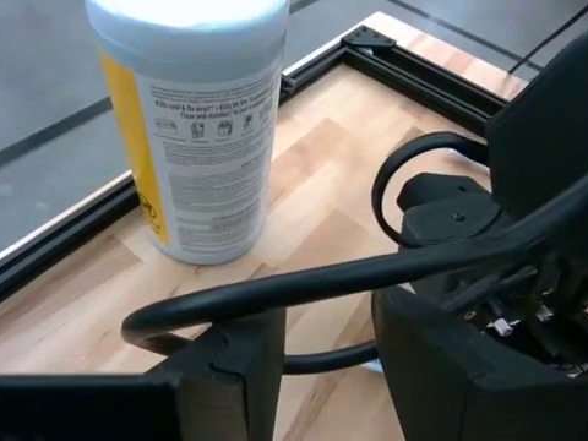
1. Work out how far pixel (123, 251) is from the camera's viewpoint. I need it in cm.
34.1 cm.
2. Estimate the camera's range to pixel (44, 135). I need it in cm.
154.3 cm.
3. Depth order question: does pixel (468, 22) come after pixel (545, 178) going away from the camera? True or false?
True.
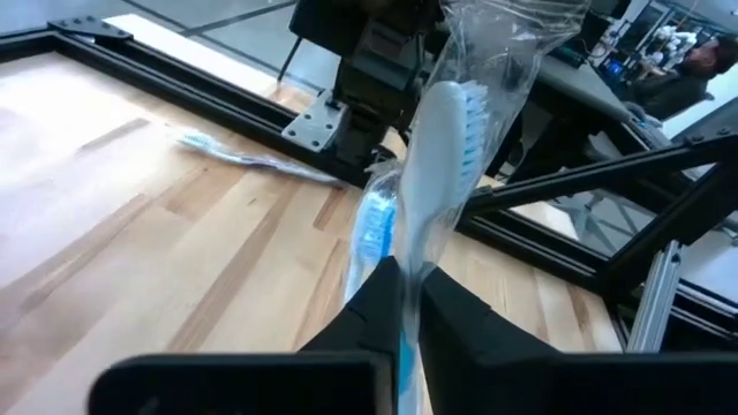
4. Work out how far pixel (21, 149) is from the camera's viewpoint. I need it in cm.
30.9 cm.
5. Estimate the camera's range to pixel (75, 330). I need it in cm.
22.5 cm.
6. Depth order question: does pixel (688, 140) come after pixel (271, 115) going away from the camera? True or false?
False.
